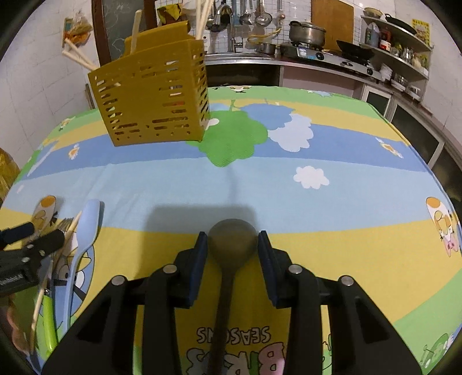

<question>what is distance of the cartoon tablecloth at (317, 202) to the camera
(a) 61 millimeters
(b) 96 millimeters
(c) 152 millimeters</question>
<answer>c</answer>
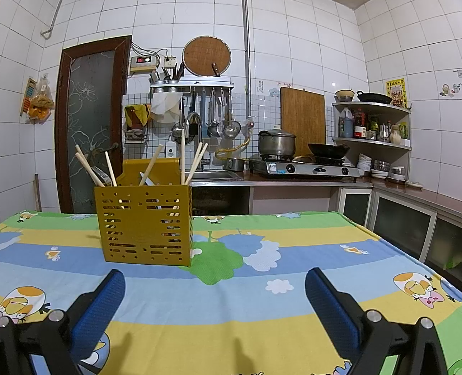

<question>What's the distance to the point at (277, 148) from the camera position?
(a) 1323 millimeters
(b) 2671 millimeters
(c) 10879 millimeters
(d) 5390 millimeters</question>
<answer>a</answer>
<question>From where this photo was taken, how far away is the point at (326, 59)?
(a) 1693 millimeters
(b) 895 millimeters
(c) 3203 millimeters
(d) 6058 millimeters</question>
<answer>a</answer>
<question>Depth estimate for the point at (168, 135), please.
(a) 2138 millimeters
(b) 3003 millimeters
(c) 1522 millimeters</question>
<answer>c</answer>
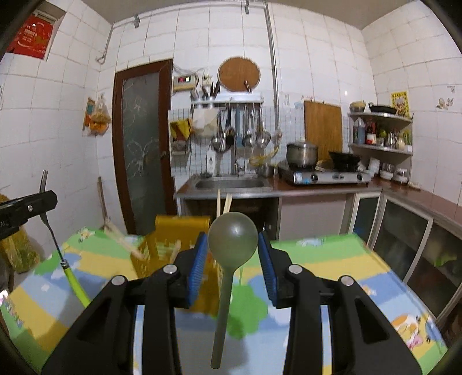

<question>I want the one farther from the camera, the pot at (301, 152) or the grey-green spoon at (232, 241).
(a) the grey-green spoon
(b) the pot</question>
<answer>b</answer>
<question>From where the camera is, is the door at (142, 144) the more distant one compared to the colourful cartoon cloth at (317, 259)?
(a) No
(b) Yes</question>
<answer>b</answer>
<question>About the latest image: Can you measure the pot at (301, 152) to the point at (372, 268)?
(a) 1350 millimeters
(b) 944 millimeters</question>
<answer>b</answer>
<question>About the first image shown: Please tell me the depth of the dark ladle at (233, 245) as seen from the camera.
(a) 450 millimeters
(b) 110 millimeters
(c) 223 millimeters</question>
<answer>b</answer>
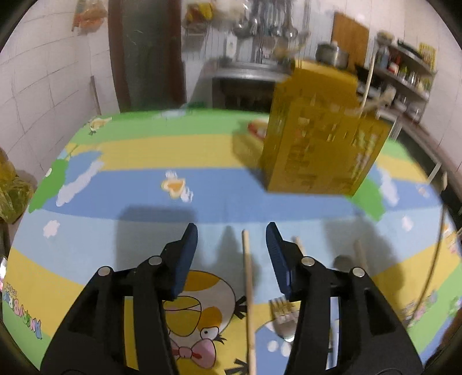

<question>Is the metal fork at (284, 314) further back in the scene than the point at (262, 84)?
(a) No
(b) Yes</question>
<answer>a</answer>
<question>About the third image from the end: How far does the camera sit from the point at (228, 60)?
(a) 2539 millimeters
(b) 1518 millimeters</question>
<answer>b</answer>
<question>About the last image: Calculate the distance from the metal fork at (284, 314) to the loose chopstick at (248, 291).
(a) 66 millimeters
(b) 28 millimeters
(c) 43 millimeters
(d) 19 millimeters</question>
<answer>c</answer>
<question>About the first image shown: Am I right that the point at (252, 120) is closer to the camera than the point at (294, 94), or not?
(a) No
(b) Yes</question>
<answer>b</answer>
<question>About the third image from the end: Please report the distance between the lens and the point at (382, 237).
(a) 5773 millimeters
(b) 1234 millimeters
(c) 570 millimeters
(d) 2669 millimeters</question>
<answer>b</answer>
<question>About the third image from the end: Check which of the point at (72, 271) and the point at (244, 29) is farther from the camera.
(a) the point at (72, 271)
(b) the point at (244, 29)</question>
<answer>b</answer>
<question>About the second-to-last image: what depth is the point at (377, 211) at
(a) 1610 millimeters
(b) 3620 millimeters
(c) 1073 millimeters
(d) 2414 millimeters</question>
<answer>c</answer>
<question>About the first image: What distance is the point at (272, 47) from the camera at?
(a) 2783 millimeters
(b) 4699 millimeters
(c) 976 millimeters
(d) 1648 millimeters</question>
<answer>c</answer>
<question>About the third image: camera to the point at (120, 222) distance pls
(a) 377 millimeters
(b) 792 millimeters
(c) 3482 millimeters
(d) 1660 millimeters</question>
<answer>d</answer>
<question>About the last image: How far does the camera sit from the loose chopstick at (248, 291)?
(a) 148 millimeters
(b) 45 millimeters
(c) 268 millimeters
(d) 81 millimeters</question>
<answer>a</answer>
